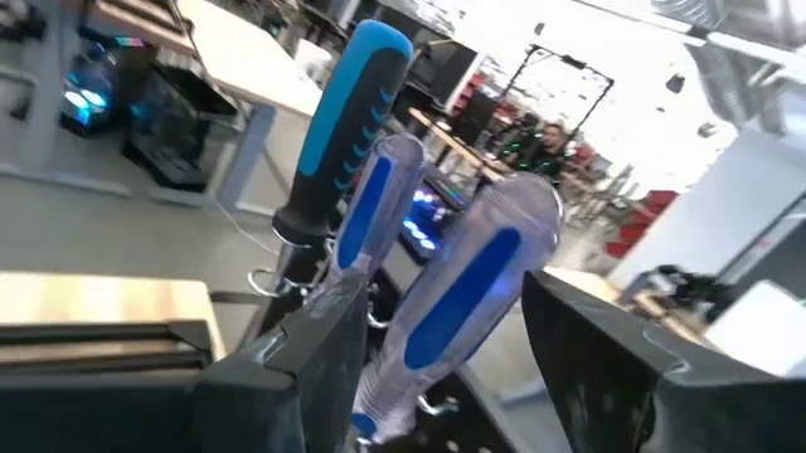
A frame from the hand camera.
how far away is the handle at (460, 296) from the camera in this shot
11.1 cm.
how wide the handle at (460, 296) is?
2.5 cm.
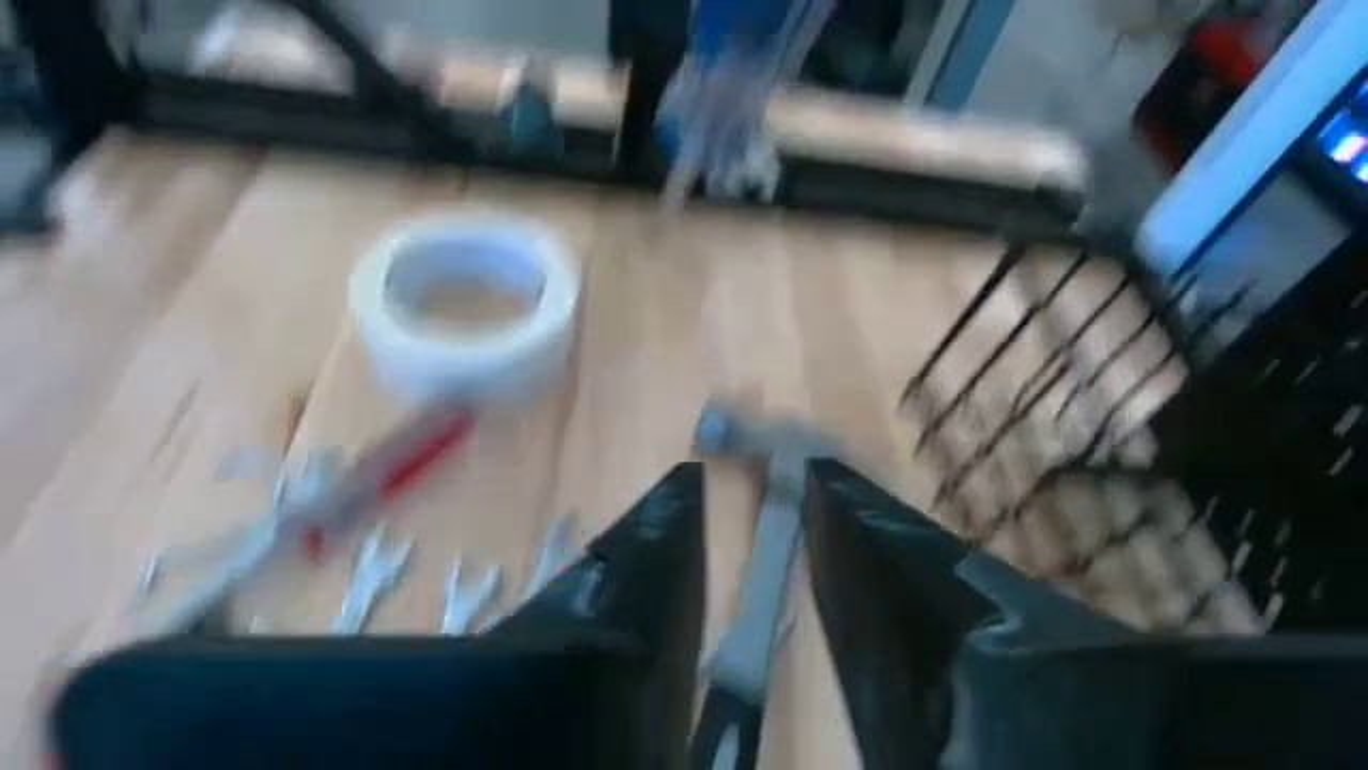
how far away is the hammer from the camera in this shot
34.7 cm.
how wide the tape roll is?
10.9 cm.
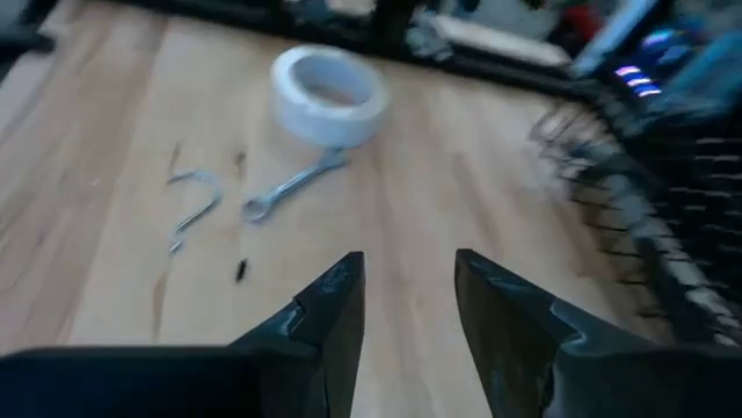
how far away is the small silver wrench at (259, 207) from the camera in this shot
29.9 cm.
how wide the white tape roll is?
11.5 cm.
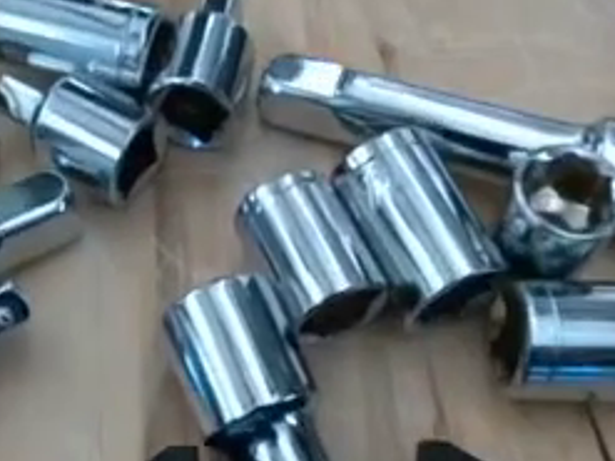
how far away is the chrome socket at (427, 232) from the camera in this shot
10.6 cm.
how wide the chrome socket at (427, 232) is?
1.4 cm.
